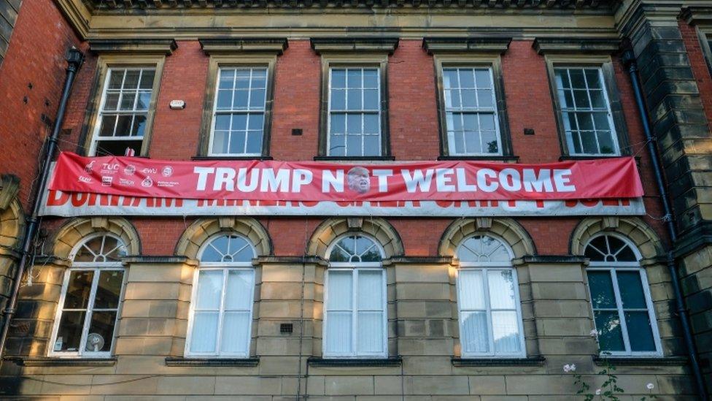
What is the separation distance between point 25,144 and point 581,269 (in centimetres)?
1054

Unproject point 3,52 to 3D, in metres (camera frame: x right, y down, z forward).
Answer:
(-6.18, -2.59, 8.93)

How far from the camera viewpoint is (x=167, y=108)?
35.1ft

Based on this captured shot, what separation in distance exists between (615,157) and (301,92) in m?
6.48

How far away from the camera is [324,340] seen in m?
8.94

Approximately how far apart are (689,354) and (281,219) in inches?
293

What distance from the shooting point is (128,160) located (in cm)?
993

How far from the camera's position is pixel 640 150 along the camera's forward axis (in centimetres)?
1019

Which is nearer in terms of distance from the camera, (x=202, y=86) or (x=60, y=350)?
(x=60, y=350)

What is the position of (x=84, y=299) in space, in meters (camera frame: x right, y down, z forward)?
(-4.95, 1.81, 9.31)

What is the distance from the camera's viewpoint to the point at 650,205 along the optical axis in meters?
9.68

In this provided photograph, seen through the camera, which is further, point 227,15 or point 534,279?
point 227,15

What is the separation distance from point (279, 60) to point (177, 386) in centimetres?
684

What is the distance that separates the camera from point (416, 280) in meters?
9.09

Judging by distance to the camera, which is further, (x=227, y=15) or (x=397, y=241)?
(x=227, y=15)

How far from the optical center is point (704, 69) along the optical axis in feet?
33.5

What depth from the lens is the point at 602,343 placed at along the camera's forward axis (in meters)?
8.95

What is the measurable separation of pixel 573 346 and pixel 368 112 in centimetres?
594

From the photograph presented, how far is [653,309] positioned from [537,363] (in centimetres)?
244

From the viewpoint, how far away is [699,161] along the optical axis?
9.23 meters

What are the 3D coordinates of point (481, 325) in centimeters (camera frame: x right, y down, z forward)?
(224, 222, 907)
